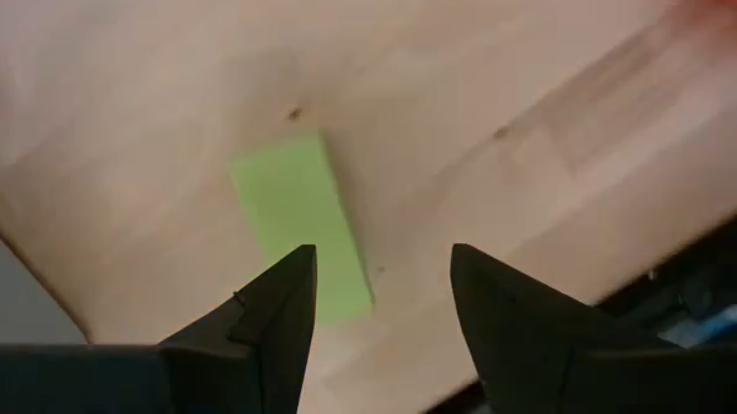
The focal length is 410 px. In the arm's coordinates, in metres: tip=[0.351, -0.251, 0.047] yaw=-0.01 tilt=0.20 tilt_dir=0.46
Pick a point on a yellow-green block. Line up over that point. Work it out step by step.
Yellow-green block: pixel (300, 226)
Going straight down, the gripper lands at: (352, 222)
Gap right in the image ≈ -0.018 m
Gap up in the image ≈ -0.001 m
Image right, in the arm's axes = (cos(yaw), sin(yaw)) = (cos(-0.01), sin(-0.01)) = (1.000, -0.010)
Image up, in the arm's axes = (-sin(yaw), cos(yaw)) = (0.010, 1.000)
Move = gap right × image right + gap up × image up = -0.018 × (1.000, -0.010) + (-0.001) × (0.010, 1.000) = (-0.018, -0.001) m
Goal = tip + move = (0.351, -0.251) + (-0.018, -0.001) = (0.333, -0.252) m
Distance to move = √((-0.018)² + (-0.001)²) = 0.018 m
Lined up before moving (within 0.02 m)? 0.018 < 0.02, so yes
